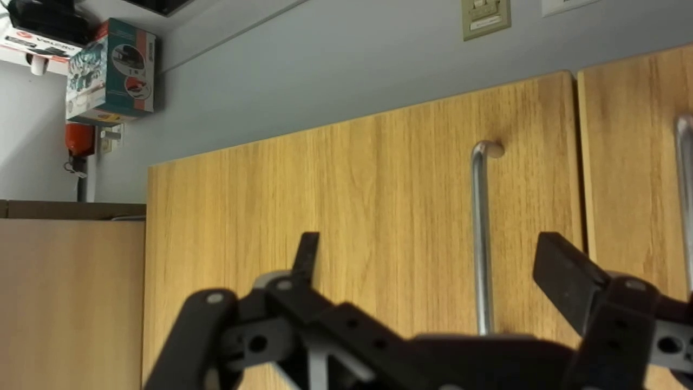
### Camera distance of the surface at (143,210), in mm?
1217mm from the camera.

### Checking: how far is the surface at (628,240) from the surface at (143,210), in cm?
Somewhere around 127.9cm.

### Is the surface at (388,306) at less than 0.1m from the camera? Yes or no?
No

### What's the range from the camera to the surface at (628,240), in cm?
18.5cm or so.

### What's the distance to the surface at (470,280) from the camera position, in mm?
Somewhere near 231mm.

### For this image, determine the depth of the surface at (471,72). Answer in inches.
That's 24.2in.

